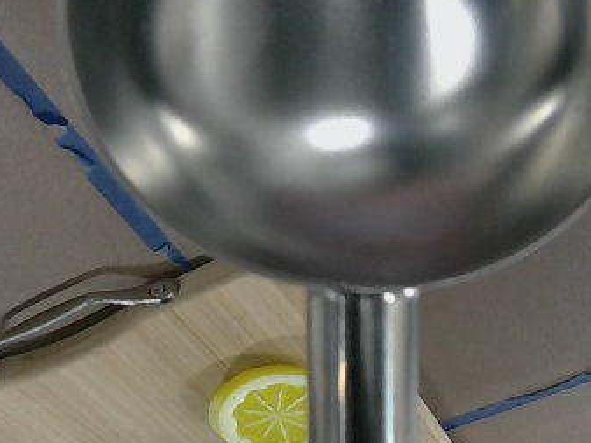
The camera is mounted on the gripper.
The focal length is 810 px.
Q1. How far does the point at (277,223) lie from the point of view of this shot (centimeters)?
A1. 12.8 cm

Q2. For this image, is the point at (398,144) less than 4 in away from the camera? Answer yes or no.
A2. no

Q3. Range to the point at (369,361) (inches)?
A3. 4.3 in

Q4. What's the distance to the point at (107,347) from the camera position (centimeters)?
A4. 36.7 cm

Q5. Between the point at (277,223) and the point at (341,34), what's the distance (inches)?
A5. 1.2 in

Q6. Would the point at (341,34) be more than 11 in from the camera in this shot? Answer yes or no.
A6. no

